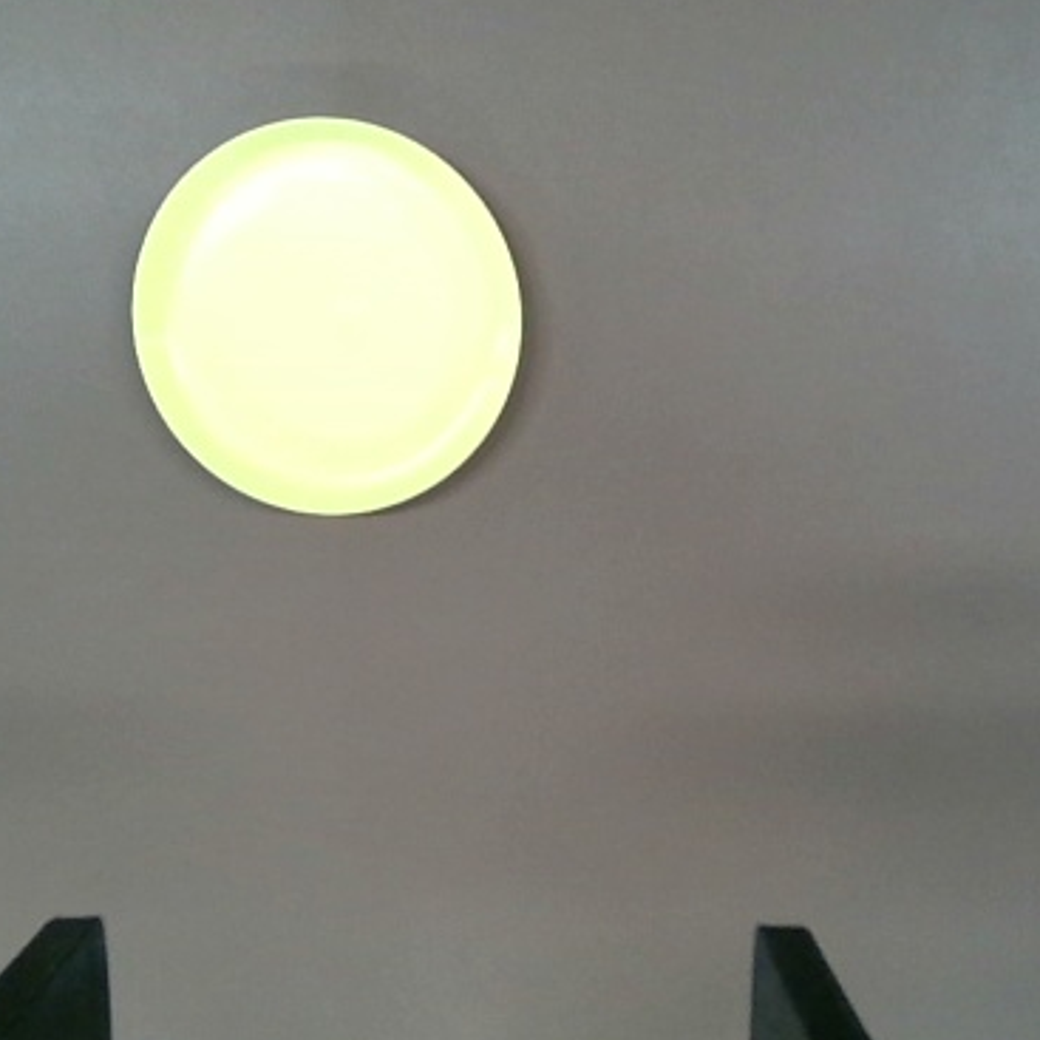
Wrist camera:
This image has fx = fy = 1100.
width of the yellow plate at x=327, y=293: 18.4 cm.
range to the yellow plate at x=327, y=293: 52.8 cm.
